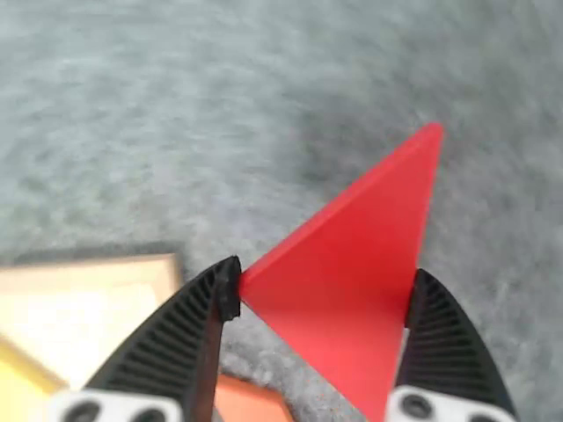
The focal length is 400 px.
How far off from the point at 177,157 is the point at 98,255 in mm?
56

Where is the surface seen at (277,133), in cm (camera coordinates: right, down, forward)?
(-0.5, -3.1, 15.7)

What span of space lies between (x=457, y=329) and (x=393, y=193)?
0.037 metres

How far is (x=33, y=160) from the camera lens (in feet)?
0.545

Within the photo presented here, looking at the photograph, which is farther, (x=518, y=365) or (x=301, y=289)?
(x=518, y=365)

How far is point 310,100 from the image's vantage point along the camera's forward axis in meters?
0.154

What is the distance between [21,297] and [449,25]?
21.1 centimetres

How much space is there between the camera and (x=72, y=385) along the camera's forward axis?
18.4 cm

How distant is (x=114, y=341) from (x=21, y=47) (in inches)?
5.09

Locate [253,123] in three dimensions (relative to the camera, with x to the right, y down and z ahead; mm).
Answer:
(-15, -35, 157)

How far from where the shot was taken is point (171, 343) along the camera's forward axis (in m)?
0.089

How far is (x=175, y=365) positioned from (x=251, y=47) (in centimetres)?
11.7

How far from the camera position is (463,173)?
156 mm

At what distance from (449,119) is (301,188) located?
63 millimetres

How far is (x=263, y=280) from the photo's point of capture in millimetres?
117

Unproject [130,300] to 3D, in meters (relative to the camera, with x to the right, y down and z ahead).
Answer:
(-0.071, 0.039, 0.176)

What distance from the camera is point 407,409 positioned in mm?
74

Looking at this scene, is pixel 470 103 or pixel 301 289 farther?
pixel 470 103

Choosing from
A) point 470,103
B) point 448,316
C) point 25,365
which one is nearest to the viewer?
point 448,316

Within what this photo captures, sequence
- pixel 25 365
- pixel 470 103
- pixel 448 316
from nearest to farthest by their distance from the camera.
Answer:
pixel 448 316
pixel 470 103
pixel 25 365

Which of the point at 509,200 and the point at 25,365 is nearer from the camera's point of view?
the point at 509,200

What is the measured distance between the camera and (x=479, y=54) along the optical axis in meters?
0.147

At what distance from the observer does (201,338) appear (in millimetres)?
93
